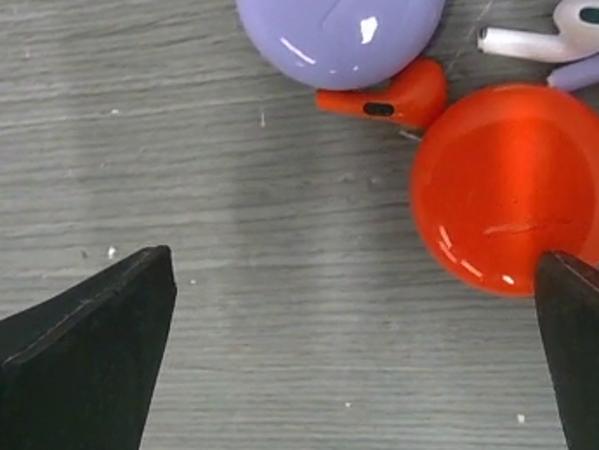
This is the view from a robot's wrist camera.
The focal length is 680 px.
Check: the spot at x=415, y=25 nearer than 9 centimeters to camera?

No

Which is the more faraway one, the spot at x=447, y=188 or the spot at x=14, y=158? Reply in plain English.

The spot at x=14, y=158, it's more distant.

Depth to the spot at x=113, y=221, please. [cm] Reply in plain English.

The camera is 20.3 centimeters from the spot at x=113, y=221.

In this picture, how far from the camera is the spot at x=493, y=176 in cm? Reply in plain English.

The depth is 14.7 centimeters.

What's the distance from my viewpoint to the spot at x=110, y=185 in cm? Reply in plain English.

I'd say 20.0 centimeters.

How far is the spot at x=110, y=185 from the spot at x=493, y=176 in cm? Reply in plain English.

approx 11.0 centimeters

